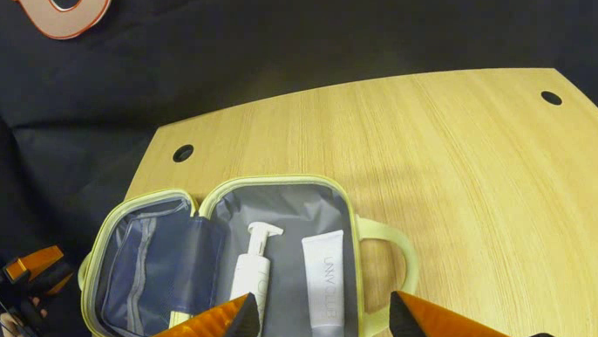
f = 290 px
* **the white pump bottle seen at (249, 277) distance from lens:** 313 mm
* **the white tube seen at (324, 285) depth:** 286 mm
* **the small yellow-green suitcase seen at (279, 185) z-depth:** 390 mm
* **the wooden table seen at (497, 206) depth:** 340 mm
